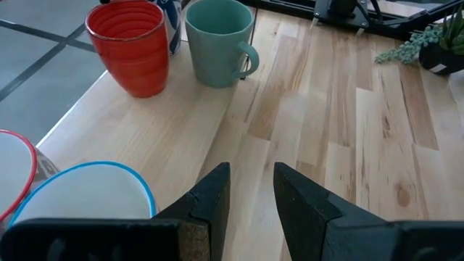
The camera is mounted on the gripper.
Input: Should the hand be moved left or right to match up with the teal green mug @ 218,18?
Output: left
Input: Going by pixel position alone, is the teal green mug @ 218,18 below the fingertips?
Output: no
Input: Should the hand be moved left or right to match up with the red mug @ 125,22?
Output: left
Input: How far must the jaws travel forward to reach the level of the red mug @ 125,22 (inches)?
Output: about 9.1 in
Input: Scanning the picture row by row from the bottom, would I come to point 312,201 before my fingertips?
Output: yes
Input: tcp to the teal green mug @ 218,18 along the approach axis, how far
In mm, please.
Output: about 273 mm
